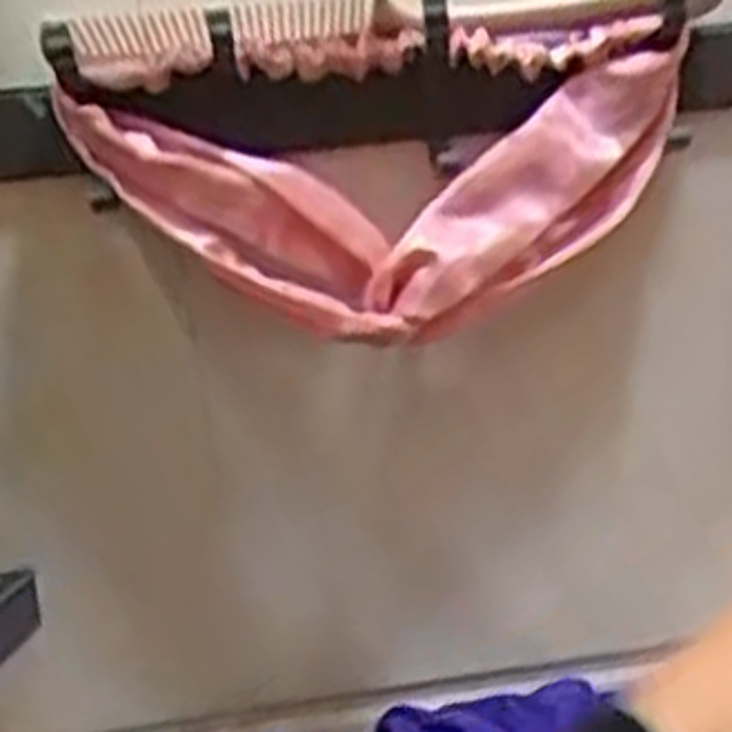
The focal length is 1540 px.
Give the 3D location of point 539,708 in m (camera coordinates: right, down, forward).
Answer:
(0.065, 0.130, 0.572)

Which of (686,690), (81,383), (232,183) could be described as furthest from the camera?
(81,383)

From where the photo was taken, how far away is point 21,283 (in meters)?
0.568

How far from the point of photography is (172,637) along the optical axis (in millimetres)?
619

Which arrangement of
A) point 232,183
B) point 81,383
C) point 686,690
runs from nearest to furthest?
point 686,690 → point 232,183 → point 81,383

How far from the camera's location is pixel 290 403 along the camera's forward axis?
59.8cm

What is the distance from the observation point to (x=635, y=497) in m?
0.614

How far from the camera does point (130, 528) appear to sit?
60.7 cm

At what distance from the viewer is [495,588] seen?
620mm

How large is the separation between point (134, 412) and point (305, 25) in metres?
0.163

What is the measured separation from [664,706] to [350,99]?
0.923 ft

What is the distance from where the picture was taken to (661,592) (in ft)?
2.070

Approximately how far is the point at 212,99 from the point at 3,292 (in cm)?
10.5

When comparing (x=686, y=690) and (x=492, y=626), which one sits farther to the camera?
(x=492, y=626)

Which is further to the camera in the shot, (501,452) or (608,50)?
(501,452)

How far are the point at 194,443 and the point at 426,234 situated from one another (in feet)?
0.447

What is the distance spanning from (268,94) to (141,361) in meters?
0.117

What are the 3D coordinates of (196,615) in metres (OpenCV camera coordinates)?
(-0.067, 0.099, 0.618)

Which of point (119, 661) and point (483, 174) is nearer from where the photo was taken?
point (483, 174)

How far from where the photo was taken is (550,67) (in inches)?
21.05

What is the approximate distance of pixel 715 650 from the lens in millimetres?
333

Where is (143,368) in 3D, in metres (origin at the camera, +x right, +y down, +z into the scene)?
(-0.082, 0.002, 0.592)
